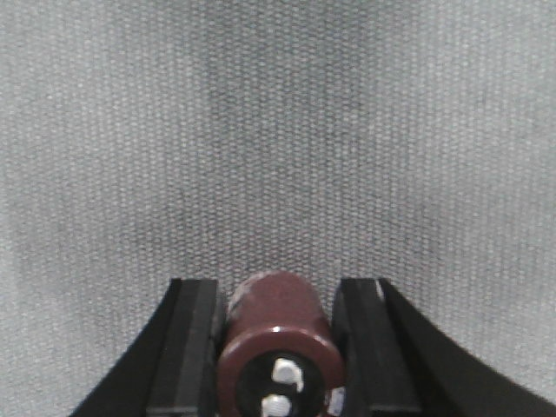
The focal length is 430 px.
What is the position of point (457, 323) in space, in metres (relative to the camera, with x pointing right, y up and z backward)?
(0.060, -0.043, -0.144)

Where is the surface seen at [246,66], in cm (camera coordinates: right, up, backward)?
(-0.9, 4.0, -13.4)

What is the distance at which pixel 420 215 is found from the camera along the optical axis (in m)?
0.139

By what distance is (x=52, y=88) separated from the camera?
0.446ft

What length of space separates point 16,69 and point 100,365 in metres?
0.101

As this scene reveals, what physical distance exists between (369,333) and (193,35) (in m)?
0.100

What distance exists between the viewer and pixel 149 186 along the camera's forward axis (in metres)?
0.140

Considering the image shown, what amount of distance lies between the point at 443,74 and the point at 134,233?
0.362ft

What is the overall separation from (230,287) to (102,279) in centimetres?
4.3

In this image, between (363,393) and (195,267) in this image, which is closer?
(363,393)

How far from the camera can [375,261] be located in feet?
0.466

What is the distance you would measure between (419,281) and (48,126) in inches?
5.11

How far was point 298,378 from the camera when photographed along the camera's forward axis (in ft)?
0.297

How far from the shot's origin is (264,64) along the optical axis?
133 mm

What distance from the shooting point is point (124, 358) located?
8.3 centimetres

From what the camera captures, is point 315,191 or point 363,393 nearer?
point 363,393

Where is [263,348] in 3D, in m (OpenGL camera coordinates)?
(-0.003, -0.033, -0.091)

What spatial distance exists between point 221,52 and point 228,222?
5.4cm

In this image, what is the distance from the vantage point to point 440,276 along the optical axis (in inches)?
5.59

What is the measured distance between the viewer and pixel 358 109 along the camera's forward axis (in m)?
0.135

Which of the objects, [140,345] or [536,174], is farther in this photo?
[536,174]
